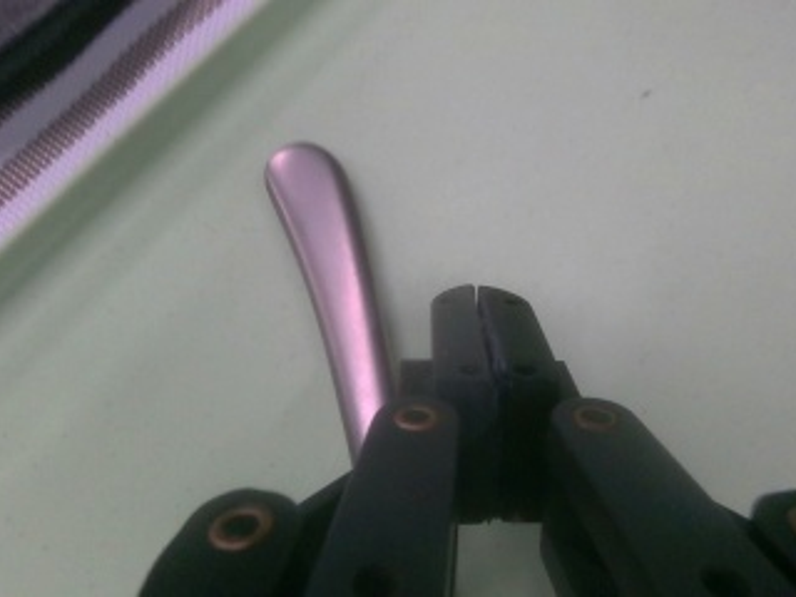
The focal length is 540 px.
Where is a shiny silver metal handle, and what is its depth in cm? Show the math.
Location: (307, 185)
Opposite edges: (314, 304), (371, 287)
Size in the image = sqrt((371 - 314)**2 + (304 - 287)**2) = 59 px
Physical size ~ 1.3 cm
Depth = focal length * physical size / size in the image = 540 * 1.3 / 59 = 11.9 cm
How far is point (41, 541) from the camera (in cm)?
10.9
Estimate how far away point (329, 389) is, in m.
0.117
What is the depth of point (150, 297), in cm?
12.5
